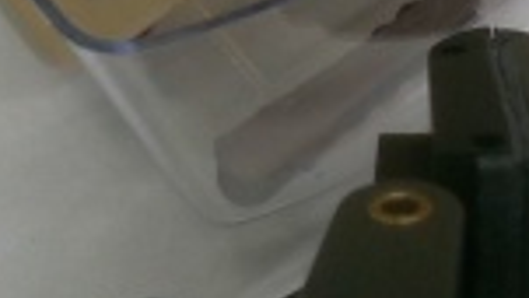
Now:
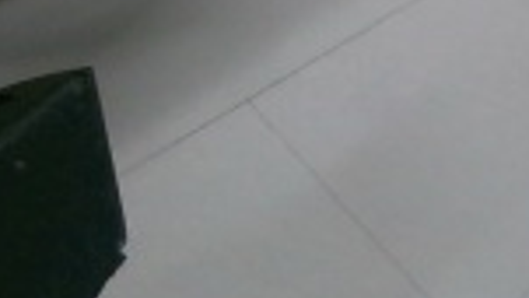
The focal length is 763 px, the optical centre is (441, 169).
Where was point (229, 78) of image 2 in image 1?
hidden
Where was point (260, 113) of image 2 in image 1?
out of view
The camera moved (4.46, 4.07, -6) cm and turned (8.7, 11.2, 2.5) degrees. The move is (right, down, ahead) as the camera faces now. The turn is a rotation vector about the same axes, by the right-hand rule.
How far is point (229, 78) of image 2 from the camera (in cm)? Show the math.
Match in image 1: hidden, so can't triangulate
Estimated depth ~ 21.5 cm
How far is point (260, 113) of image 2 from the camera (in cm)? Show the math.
Match in image 1: out of view, so can't triangulate
Estimated depth ~ 21.3 cm
